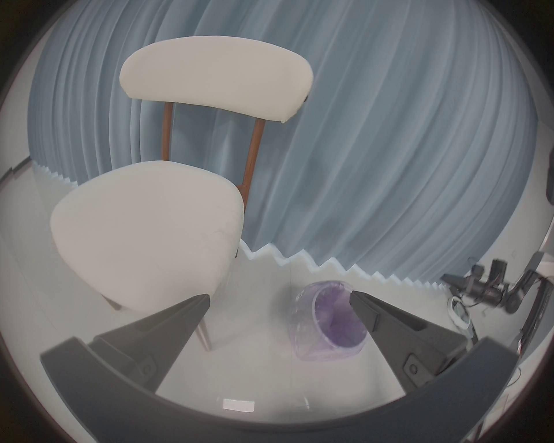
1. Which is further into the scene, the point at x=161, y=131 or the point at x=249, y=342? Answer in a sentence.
The point at x=249, y=342 sits farther back.
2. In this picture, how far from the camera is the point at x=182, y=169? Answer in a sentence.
The depth is 33.3 cm.
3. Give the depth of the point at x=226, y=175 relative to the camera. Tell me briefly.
51.1 cm or so.
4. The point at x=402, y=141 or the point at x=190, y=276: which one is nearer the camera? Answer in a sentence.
The point at x=190, y=276 is in front.
